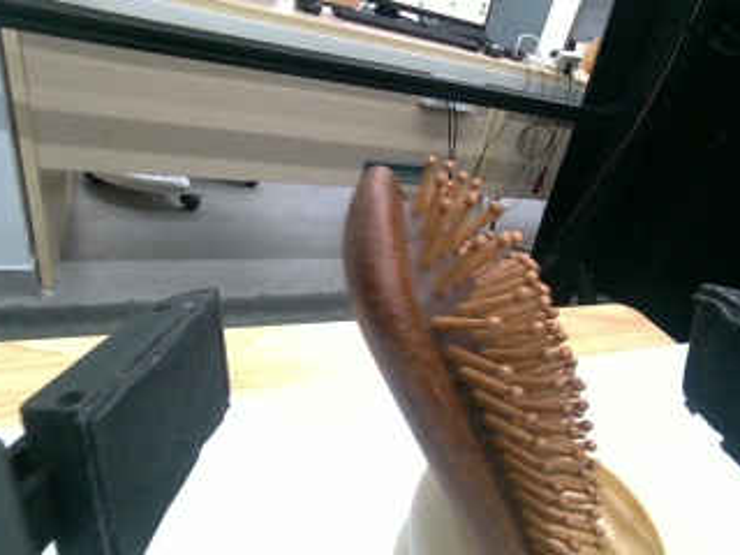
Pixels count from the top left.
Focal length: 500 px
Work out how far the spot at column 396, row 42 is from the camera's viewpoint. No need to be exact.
1278 millimetres

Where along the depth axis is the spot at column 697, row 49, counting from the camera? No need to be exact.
1140 millimetres

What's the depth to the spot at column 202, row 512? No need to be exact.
259 millimetres

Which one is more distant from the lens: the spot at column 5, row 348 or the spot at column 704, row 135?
The spot at column 704, row 135

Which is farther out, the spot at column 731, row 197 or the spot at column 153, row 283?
The spot at column 153, row 283

